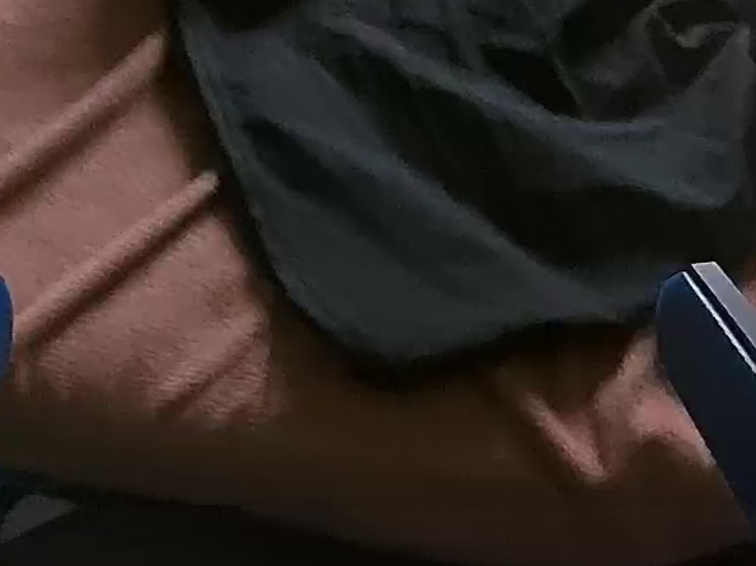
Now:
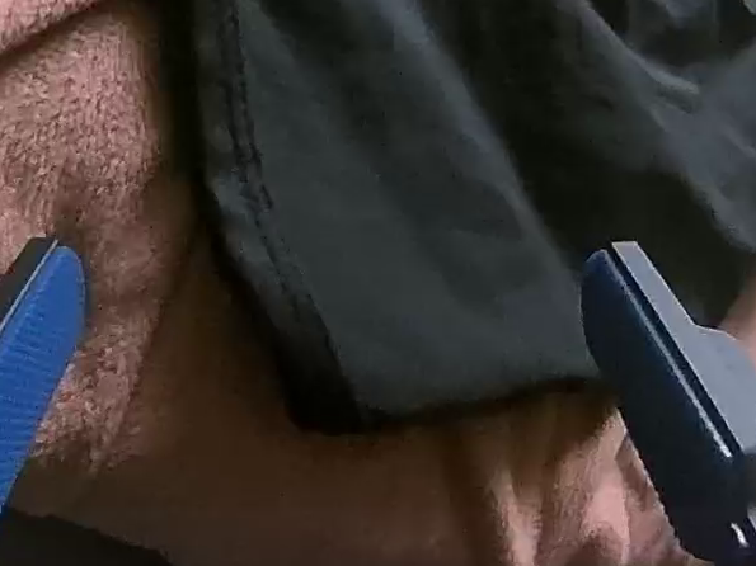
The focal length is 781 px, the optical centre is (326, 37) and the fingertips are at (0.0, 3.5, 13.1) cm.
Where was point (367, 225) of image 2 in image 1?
[380, 275]
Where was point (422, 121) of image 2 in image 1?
[407, 215]
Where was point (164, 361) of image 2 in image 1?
[278, 362]
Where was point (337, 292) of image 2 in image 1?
[365, 310]
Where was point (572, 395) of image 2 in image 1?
[584, 344]
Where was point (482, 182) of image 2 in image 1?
[462, 235]
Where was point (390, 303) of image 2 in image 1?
[400, 307]
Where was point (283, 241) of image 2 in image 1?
[325, 292]
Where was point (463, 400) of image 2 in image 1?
[466, 347]
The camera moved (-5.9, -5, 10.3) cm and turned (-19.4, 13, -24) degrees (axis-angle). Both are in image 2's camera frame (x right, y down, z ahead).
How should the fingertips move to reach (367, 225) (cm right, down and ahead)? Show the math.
Same point in image 1: (380, 275)
Lens distortion: small
With the camera's turn undone = (380, 275) rotated by (19.4, -13, 24) degrees = (161, -24)
Shift in y = -24 - 225 = -249 px
Pixels from centre = -24 - 37 = -61 px
Depth = (focal length · move down - pixels from centre · move ahead) / shift = (781 · (-5) - (-61) · 10.3) / (-249) = (-3905 - (-628.3)) / (-249) = -3276.7 / (-249) = 13.2 cm
Right of the camera = (x - centre x) · depth / focal length = (367 - 326) · 13.2 / 781 = 0.7 cm
Down from the camera = (y - centre y) · depth / focal length = (225 - 37) · 13.2 / 781 = 3.2 cm
Offset = (right, down, depth) - fingertips = (0.7, 3.2, 13.2) - (0.0, 3.5, 13.1) = (0.7, -0.3, 0.1) cm
Between the fingers? yes
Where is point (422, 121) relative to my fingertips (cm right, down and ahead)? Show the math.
Same point in image 1: (407, 215)
Lens distortion: small
With the camera's turn undone = (407, 215) rotated by (19.4, -13, 24) degrees = (209, -66)
Shift in x = 209 - 422 = -213 px
Pixels from centre = 209 - 326 = -117 px
Depth = (focal length · move right - pixels from centre · move ahead) / shift = (781 · (-5.9) - (-117) · 10.3) / (-213) = (-4607.9 - (-1205.1)) / (-213) = -3402.8 / (-213) = 16.0 cm
Right of the camera = (x - centre x) · depth / focal length = (422 - 326) · 16.0 / 781 = 2.0 cm
Down from the camera = (y - centre y) · depth / focal length = (121 - 37) · 16.0 / 781 = 1.7 cm
Offset = (right, down, depth) - fingertips = (2.0, 1.7, 16.0) - (0.0, 3.5, 13.1) = (2.0, -1.8, 2.9) cm
Between the fingers? no
